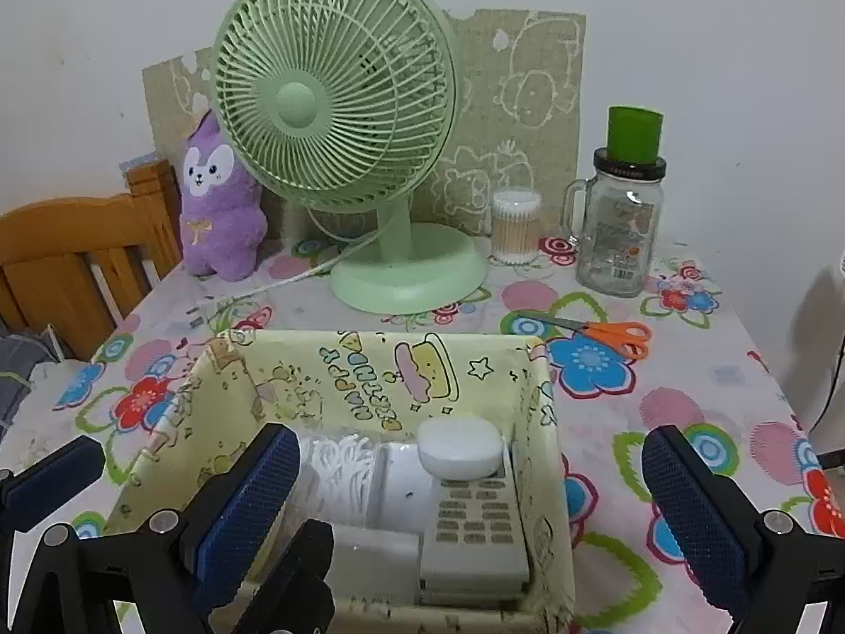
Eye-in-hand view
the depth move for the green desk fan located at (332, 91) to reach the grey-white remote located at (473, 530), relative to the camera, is closer
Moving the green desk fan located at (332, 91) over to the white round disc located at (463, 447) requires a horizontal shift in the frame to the right.
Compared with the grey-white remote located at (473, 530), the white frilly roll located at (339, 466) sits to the left in the photo.
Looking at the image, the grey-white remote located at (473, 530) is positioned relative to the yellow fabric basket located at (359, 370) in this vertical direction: down.
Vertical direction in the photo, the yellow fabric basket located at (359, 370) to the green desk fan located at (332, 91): up.
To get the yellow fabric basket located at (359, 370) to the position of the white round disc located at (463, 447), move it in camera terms 6.0 cm to the right, 3.7 cm down and 2.4 cm back.
